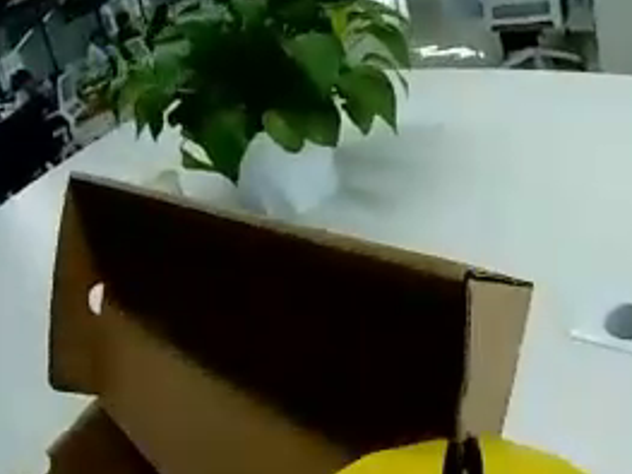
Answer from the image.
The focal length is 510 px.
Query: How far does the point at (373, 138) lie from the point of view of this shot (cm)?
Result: roughly 82.1 cm
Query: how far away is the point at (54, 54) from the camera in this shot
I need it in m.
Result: roughly 5.381 m
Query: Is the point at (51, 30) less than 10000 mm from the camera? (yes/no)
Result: yes
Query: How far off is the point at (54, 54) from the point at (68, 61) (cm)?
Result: roughly 22.3 cm
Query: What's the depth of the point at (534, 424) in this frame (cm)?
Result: roughly 30.9 cm
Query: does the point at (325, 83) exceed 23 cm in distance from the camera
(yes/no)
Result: yes
